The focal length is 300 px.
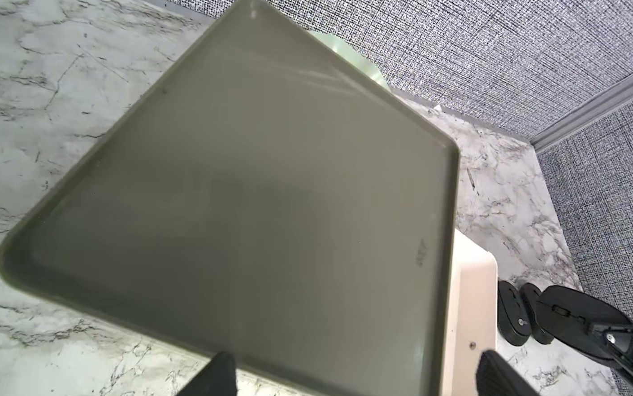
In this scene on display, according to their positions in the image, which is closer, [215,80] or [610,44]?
[215,80]

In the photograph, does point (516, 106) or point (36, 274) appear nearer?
point (36, 274)

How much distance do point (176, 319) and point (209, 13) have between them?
477mm

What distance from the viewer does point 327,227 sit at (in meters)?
0.17

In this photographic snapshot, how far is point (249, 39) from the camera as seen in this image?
0.634ft

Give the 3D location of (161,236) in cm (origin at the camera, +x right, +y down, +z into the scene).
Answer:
(-6.7, 1.6, 14.0)

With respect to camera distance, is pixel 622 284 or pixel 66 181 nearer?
pixel 66 181

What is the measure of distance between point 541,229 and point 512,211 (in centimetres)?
9.8

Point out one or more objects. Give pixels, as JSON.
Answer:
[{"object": "black mouse", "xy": [563, 309]}]

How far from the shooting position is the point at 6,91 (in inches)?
12.84

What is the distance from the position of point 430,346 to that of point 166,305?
0.456 ft

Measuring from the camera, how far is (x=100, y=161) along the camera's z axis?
0.14m

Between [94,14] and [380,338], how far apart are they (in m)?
0.47

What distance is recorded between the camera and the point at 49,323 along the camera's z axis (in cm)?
27.8

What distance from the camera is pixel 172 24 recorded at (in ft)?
1.40

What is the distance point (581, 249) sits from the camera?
25.64 inches

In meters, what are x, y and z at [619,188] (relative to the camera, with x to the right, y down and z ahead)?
(0.683, -0.019, 0.602)

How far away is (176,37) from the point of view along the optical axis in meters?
0.42
